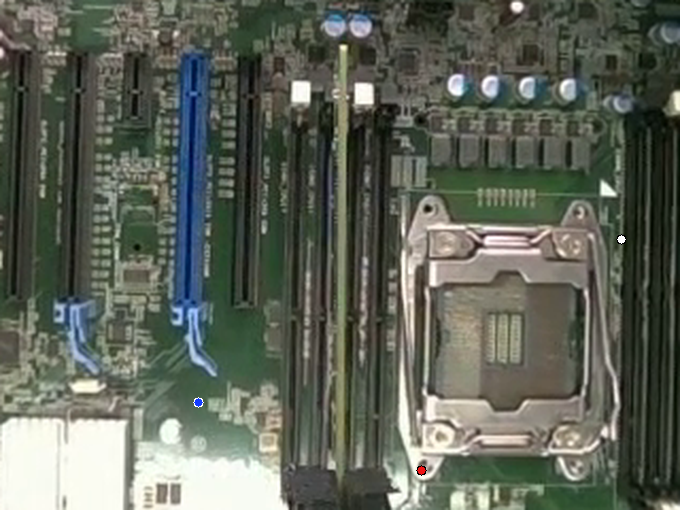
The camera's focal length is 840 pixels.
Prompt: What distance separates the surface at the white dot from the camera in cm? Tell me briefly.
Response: Maybe 32.0 cm.

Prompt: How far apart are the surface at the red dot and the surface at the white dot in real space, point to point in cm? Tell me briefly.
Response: Just about 11.4 cm.

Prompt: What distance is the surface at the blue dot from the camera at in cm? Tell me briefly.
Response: Close to 31.0 cm.

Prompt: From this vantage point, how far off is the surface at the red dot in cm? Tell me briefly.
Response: About 31.7 cm from the camera.

